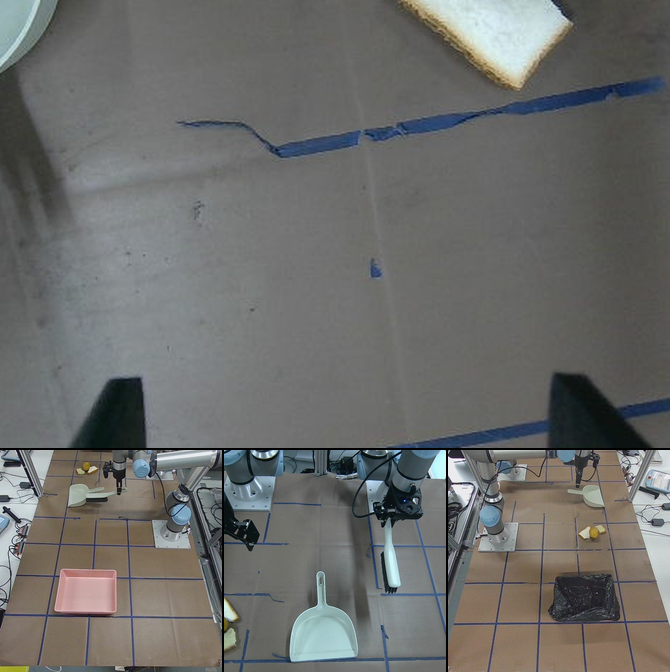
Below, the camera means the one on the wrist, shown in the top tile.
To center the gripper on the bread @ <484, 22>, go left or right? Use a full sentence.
The side of the gripper that the bread @ <484, 22> is on is the right.
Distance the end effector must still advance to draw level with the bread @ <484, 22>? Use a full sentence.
In the gripper's forward direction, the gap from the tips to the bread @ <484, 22> measures 28.8 cm.
